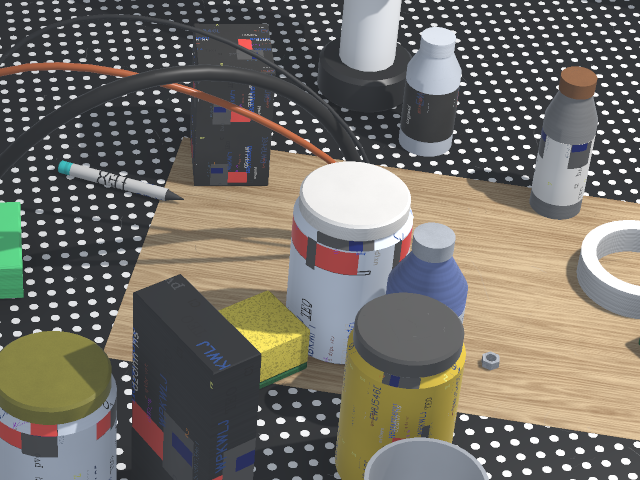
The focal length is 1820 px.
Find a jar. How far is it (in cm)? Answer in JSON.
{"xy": [344, 249], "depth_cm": 131.9}
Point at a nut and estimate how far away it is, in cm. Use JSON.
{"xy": [490, 360], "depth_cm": 141.0}
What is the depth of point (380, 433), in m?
1.237
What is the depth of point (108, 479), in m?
1.218
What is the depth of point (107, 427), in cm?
118.7
